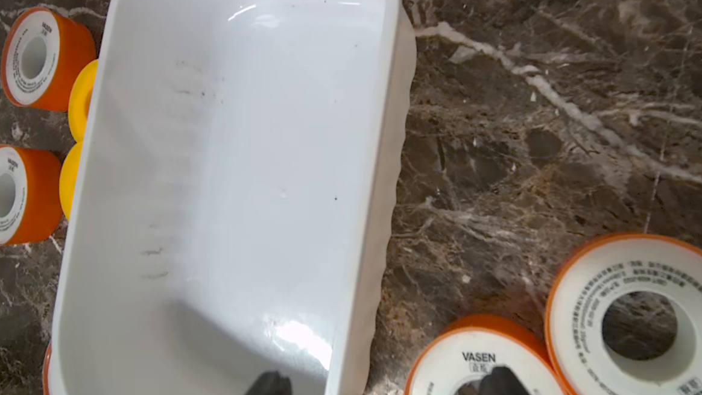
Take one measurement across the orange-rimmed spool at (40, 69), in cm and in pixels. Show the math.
Physical size ≈ 7.1 cm
Edge pixels: (24, 106), (64, 17)
Size in the image = √((64 − 24)² + (106 − 17)²) = 98 px
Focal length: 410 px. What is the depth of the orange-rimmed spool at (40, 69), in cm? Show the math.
Distance from the camera = focal length × physical size / size in the image = 410 × 7.1 / 98 = 29.7 cm
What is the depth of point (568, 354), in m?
0.164
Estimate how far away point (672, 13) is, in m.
0.178
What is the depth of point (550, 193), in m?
0.190
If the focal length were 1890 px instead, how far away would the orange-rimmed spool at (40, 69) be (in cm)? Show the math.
Distance from the camera = focal length × physical size / size in the image = 1890 × 7.1 / 98 = 136.9 cm
